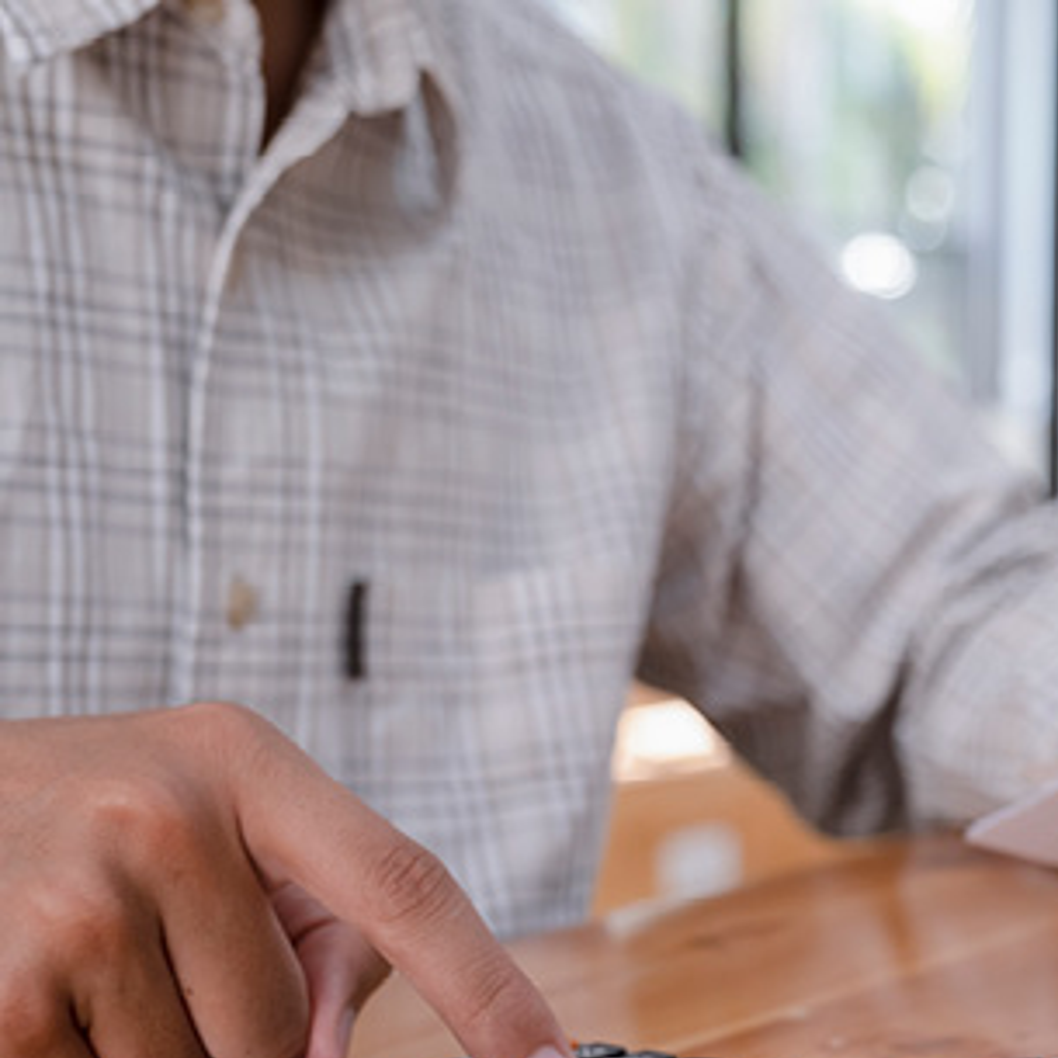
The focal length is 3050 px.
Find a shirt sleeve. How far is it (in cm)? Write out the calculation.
Location: (879, 560)
Endpoints: (698, 171), (1031, 782)
Size in pixels = √((1031 - 698)² + (782 - 171)²) = 696 px
True size ≈ 25.7 cm
Depth = focal length · true size / size in pixels = 3050 · 25.7 / 696 = 112.6 cm
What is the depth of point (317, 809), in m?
0.581
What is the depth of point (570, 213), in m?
1.079
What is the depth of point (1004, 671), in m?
1.054
